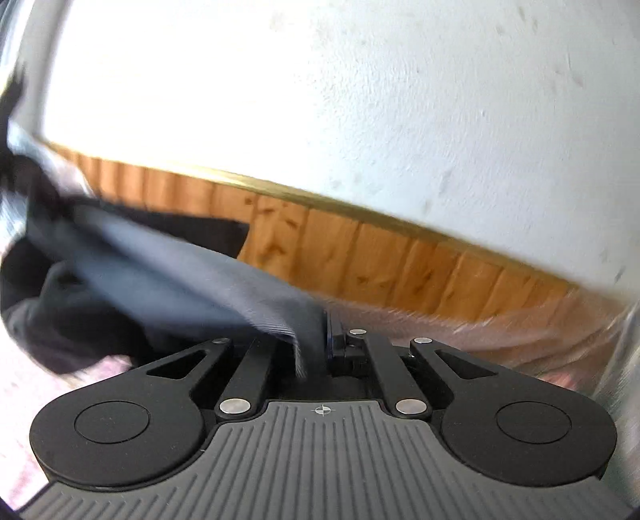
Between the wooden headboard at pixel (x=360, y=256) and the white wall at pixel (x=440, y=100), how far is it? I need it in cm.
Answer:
27.7 cm.
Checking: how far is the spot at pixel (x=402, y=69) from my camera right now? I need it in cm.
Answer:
35.1 cm.
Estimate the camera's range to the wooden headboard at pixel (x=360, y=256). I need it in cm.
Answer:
48.6 cm.
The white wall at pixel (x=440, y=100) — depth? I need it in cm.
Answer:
35.5 cm.
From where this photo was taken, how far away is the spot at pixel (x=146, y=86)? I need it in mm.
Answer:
457 mm.
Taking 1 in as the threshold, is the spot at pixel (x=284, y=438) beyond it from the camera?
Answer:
Yep.
